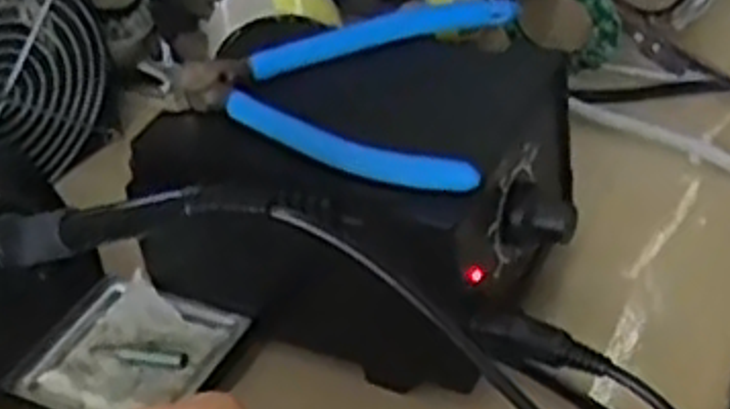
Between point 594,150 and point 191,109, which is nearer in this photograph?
point 191,109

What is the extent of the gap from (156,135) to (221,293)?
0.226 feet

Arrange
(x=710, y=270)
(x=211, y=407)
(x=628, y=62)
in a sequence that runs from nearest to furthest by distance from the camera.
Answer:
(x=211, y=407), (x=710, y=270), (x=628, y=62)

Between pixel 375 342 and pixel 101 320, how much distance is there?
4.31 inches

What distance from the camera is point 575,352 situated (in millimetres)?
404

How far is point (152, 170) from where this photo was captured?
43.8cm

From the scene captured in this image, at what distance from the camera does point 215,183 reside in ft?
1.390

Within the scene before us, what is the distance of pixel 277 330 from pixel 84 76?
0.548 ft

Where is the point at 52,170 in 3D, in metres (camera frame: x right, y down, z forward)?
(-0.148, -0.016, 0.543)

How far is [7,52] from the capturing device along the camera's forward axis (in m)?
0.507

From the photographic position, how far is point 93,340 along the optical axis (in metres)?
0.446

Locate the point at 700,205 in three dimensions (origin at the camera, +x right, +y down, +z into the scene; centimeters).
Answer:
(14.5, 0.1, 50.4)

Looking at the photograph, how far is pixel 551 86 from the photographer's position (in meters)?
0.448

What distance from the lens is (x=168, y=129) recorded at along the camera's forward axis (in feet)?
1.440

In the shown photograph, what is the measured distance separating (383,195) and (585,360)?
0.092 metres

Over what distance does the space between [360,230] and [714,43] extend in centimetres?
35.7

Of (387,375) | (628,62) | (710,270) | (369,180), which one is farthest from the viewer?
(628,62)

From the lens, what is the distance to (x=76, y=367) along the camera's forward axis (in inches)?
17.21

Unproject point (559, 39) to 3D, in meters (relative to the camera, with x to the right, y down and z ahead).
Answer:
(0.096, -0.082, 0.579)

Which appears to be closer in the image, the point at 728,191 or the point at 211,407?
the point at 211,407

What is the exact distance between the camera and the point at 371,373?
0.440 metres

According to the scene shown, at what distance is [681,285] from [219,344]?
0.194 metres

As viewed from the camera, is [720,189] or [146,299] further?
[720,189]
